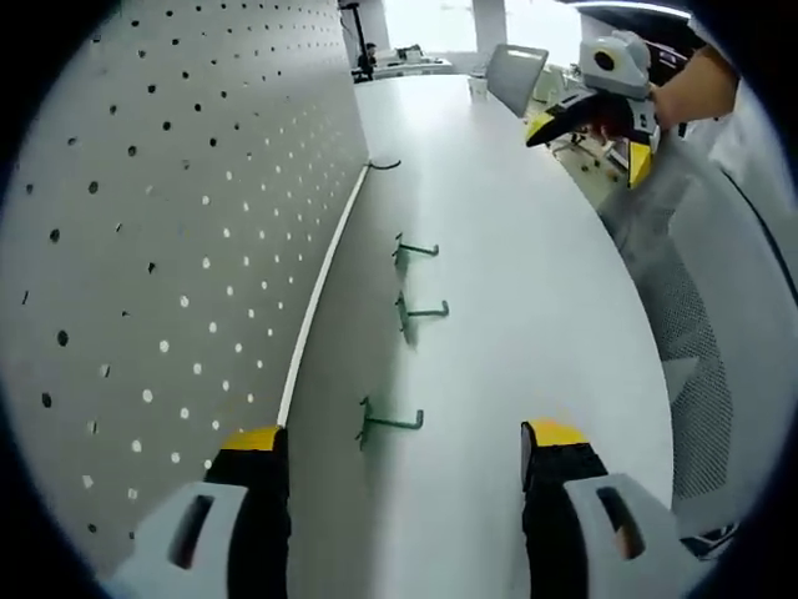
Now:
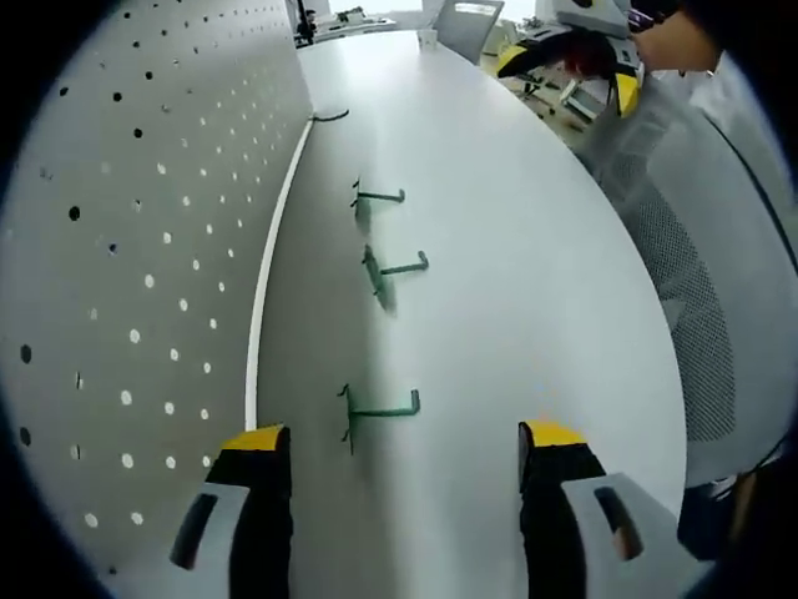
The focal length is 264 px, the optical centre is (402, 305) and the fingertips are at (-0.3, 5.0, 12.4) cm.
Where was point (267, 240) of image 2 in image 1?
[316, 283]
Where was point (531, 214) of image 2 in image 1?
[547, 274]
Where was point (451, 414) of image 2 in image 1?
[456, 432]
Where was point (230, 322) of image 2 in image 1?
[260, 348]
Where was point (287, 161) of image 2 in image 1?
[341, 207]
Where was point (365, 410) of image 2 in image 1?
[379, 418]
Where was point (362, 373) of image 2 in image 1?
[381, 391]
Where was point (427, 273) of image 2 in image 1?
[447, 319]
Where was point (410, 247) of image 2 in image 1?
[437, 296]
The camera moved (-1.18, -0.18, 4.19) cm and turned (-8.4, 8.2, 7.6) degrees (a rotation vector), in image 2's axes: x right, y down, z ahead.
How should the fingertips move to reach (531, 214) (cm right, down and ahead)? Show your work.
In image 1: (547, 274)
Lens distortion: noticeable, but triangulation still works here
Without the rotation = (547, 274) rotated by (8.4, -8.2, -7.6) degrees = (497, 221)
Parallax in x = 497 - 531 = -34 px
Pixels from centre = 497 - 402 = 95 px
Depth = (focal length * move right - pixels from centre * move ahead) / parallax = (264 * (-1.18) - 95 * 4.19) / (-34) = (-311.52 - 398.05) / (-34) = -709.57 / (-34) = 20.9 cm
Right of the camera ~ 11.7 cm
Down from the camera ~ -8.3 cm
Offset = (right, down, depth) - fingertips = (11.7, -8.3, 20.9) - (-0.3, 5.0, 12.4) = (12.0, -13.3, 8.5) cm
Is that point where the fingertips would close? no
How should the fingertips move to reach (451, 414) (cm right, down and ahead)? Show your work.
In image 1: (456, 432)
Lens distortion: too large to triangulate
Estimated depth ~ 14.4 cm
Right of the camera ~ 2.9 cm
Down from the camera ~ 6.4 cm
Offset = (right, down, depth) - fingertips = (2.9, 6.4, 14.4) - (-0.3, 5.0, 12.4) = (3.2, 1.4, 2.0) cm
Is that point where the fingertips would close? no
